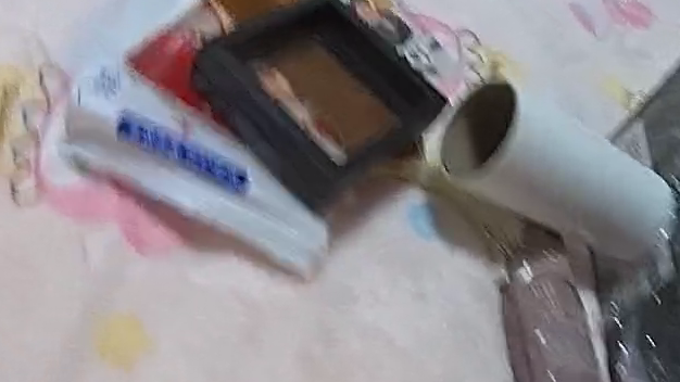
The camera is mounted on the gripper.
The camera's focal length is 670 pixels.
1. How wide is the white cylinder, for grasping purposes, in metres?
0.041 m
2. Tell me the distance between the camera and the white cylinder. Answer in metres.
0.222 m
